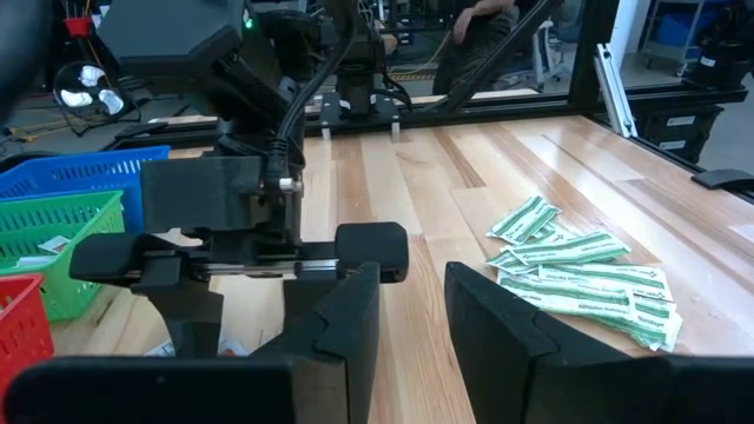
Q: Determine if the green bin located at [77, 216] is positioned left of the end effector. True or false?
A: True
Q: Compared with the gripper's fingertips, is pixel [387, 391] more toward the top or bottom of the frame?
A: Bottom
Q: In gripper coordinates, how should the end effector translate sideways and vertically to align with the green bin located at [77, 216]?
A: 28.1 centimetres to the left / 6.0 centimetres down
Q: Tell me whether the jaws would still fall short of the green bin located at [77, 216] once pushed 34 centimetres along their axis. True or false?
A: False
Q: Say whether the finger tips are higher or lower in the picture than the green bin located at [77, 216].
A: Lower
